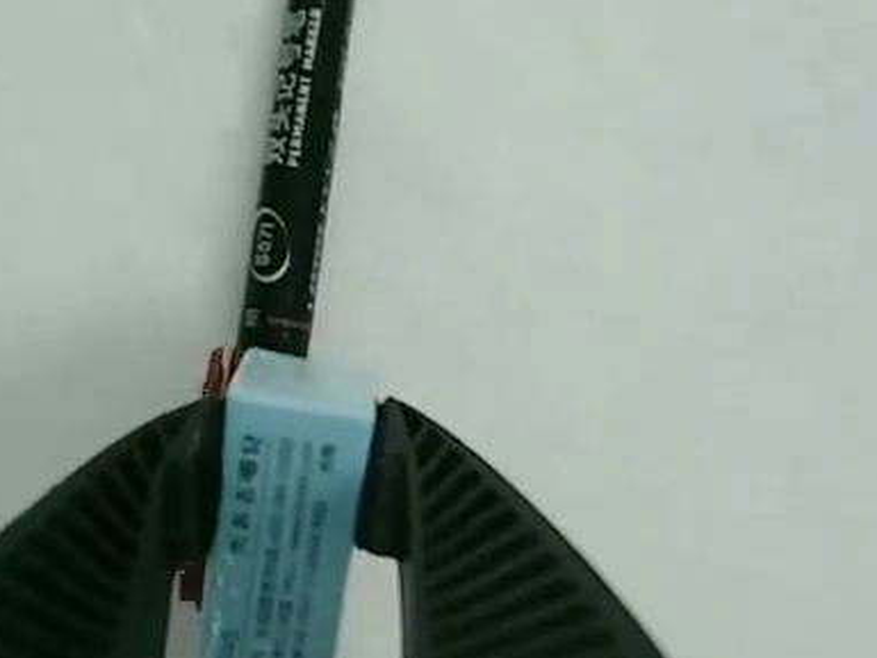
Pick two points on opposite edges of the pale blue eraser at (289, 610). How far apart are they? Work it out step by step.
Real size ~ 1.7 cm
Edge pixels: (208, 601), (340, 617)
Size in the image = sqrt((340 - 208)**2 + (617 - 601)**2) = 133 px
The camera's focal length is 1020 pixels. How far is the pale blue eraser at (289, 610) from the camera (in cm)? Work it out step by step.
Depth = focal length * real size / size in the image = 1020 * 1.7 / 133 = 13.0 cm
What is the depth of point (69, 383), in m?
0.17
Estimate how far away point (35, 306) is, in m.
0.17
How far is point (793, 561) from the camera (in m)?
0.16
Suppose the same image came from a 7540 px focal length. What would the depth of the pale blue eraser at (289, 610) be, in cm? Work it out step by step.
Depth = focal length * real size / size in the image = 7540 * 1.7 / 133 = 96.4 cm
